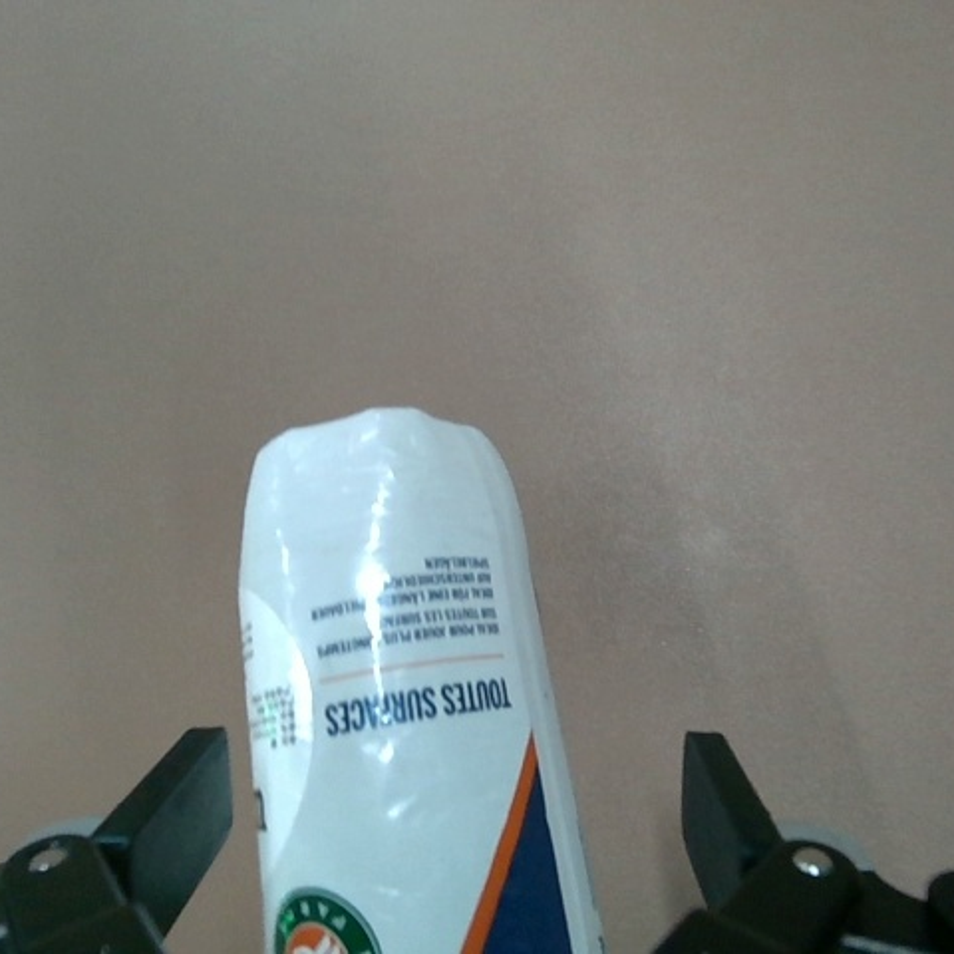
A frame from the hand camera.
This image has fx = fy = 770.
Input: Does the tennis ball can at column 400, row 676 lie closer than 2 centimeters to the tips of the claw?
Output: No.
